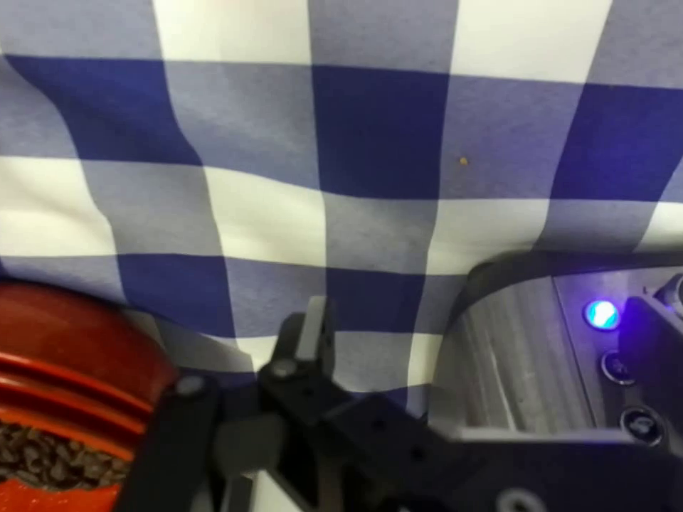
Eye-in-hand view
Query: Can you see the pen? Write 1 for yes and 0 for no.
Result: 0
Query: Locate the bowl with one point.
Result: (x=28, y=321)
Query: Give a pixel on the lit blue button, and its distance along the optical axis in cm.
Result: (x=602, y=314), 15.6 centimeters
